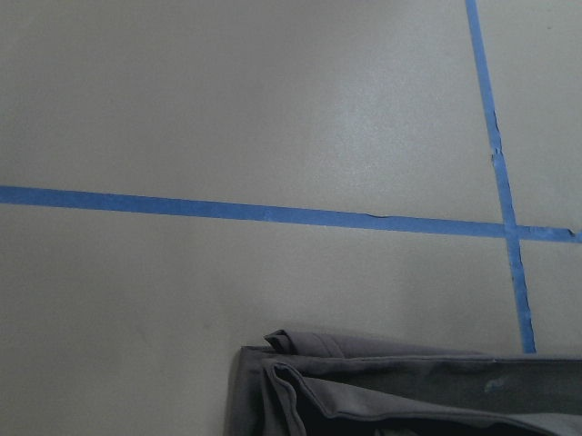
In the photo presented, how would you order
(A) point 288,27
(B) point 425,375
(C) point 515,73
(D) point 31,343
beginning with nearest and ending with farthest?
(D) point 31,343 < (B) point 425,375 < (A) point 288,27 < (C) point 515,73

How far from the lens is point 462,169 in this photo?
29.5 cm

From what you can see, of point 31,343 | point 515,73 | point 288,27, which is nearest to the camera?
point 31,343

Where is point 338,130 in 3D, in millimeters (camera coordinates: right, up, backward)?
(32, 61, -285)

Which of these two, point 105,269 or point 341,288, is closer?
point 105,269

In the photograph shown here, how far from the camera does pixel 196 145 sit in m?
0.263

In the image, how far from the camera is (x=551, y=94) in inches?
13.18

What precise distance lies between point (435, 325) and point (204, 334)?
5.39 inches

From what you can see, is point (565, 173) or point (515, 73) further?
point (515, 73)

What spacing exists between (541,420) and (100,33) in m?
0.361

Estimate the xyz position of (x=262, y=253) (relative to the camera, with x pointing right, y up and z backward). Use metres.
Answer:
(-0.017, -0.020, -0.249)

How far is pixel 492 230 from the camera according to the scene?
0.285 meters

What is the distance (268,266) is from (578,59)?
0.321 meters

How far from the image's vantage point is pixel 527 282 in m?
0.277

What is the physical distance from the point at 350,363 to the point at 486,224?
13.5 cm

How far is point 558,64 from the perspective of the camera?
34.7 centimetres

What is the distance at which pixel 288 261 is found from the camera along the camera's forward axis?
0.822ft

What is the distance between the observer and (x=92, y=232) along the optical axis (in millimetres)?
235

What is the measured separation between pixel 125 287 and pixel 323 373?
4.61 inches

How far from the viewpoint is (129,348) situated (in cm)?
22.0

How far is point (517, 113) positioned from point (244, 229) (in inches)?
9.02

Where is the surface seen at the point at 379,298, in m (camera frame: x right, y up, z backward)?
(0.053, -0.047, -0.255)

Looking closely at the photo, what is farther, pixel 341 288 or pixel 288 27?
pixel 288 27
